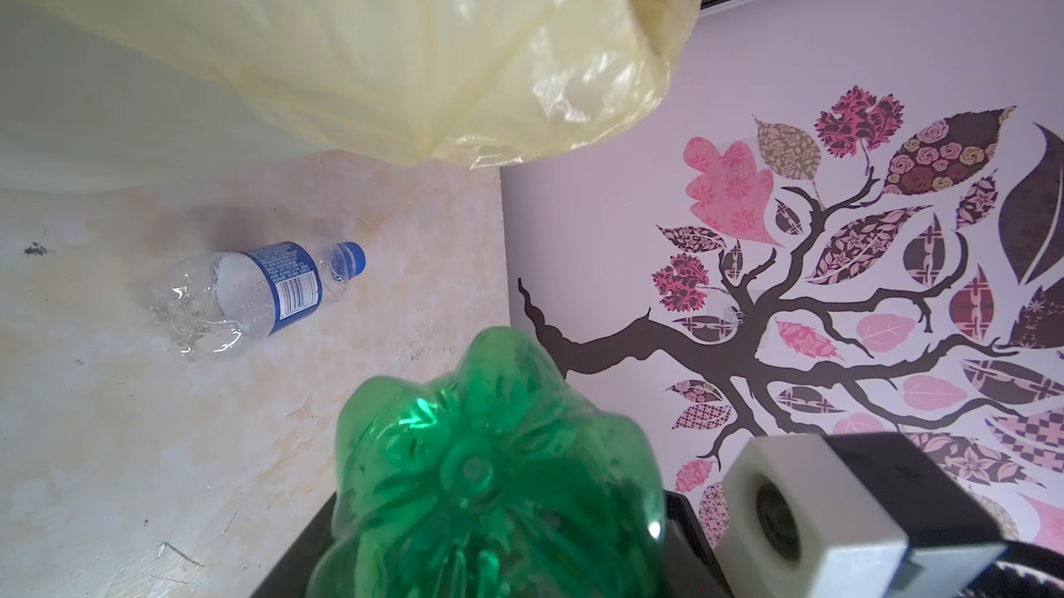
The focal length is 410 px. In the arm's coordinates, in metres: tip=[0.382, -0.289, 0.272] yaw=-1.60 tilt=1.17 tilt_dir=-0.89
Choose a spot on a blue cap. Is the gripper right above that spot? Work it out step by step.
Blue cap: at (350, 246)
Going straight down, the gripper lands at: (50, 432)
Gap right in the image ≈ 0.162 m
Gap up in the image ≈ 0.126 m
Image right, in the arm's axes = (cos(yaw), sin(yaw)) = (cos(-1.60), sin(-1.60)) = (-0.029, -1.000)
Image up, in the arm's axes = (-sin(yaw), cos(yaw)) = (1.000, -0.029)
Move = gap right × image right + gap up × image up = 0.162 × (-0.029, -1.000) + 0.126 × (1.000, -0.029) = (0.121, -0.166) m
New position = tip + move = (0.382, -0.289) + (0.121, -0.166) = (0.503, -0.455) m
Length of the move = √(0.121² + (-0.166)²) = 0.205 m
Lined up (within 0.02 m)? 0.205 ≥ 0.02, so no
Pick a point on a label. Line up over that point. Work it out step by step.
Label: at (285, 259)
Going straight down, the gripper lands at: (50, 432)
Gap right in the image ≈ 0.088 m
Gap up in the image ≈ 0.098 m
Image right, in the arm's axes = (cos(yaw), sin(yaw)) = (cos(-1.60), sin(-1.60)) = (-0.029, -1.000)
Image up, in the arm's axes = (-sin(yaw), cos(yaw)) = (1.000, -0.029)
Move = gap right × image right + gap up × image up = 0.088 × (-0.029, -1.000) + 0.098 × (1.000, -0.029) = (0.095, -0.091) m
New position = tip + move = (0.382, -0.289) + (0.095, -0.091) = (0.477, -0.380) m
Length of the move = √(0.095² + (-0.091)²) = 0.132 m
Lined up to begin with (within 0.02 m)? 0.132 ≥ 0.02, so no
